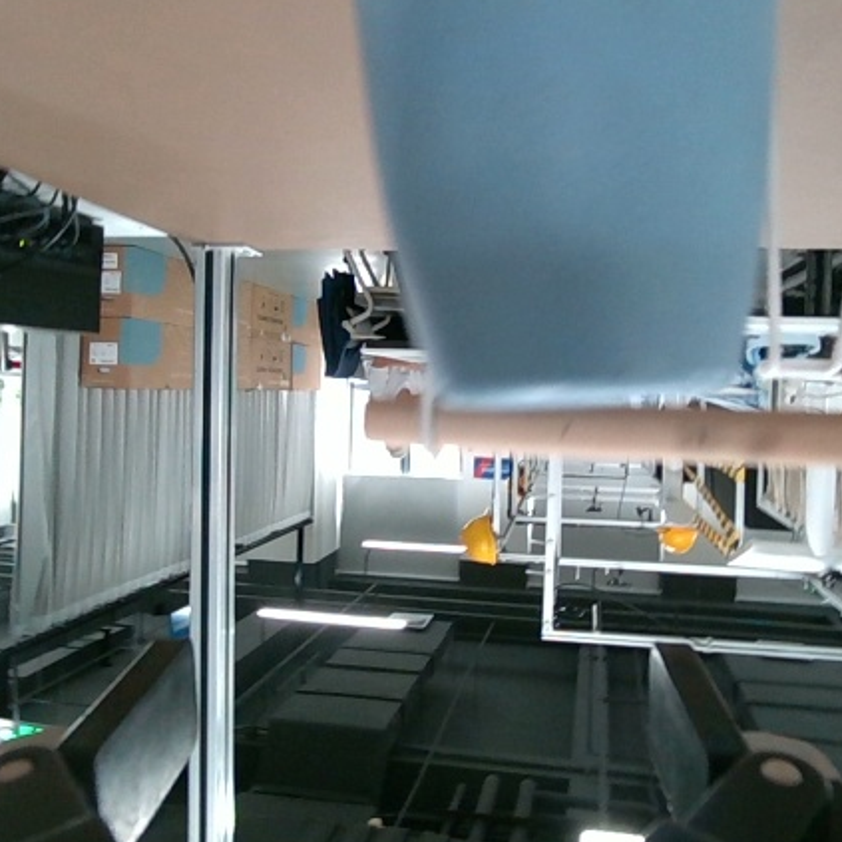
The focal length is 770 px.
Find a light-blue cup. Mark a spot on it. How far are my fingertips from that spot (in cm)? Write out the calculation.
Where the fingertips would meet: at (423, 688), depth ~ 16.4 cm
Light-blue cup: at (570, 64), depth ~ 13.8 cm
Forward = object depth - fingertip depth = 13.8 - 16.4 = -2.6 cm
Right of the fingertips ~ 2.8 cm
Down from the fingertips ~ -12.2 cm
Distance = sqrt(forward**2 + right**2 + down**2) = sqrt((-2.6)**2 + 2.8**2 + (-12.2)**2) = 12.8 cm
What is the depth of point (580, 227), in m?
0.142
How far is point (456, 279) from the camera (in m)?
0.147
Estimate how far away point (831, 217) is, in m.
0.674
